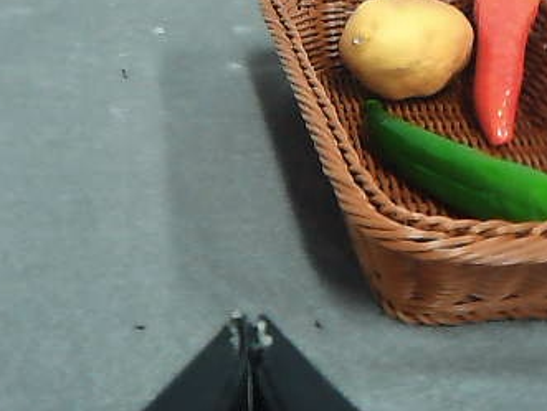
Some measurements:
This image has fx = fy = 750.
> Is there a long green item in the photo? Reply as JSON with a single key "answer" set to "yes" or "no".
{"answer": "yes"}
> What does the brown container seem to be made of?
Woven wicker or a similar material
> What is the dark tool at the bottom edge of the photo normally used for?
It is a gripper, used for grasping and picking up objects.
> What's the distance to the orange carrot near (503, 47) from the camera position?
Roughly 45.4 cm.
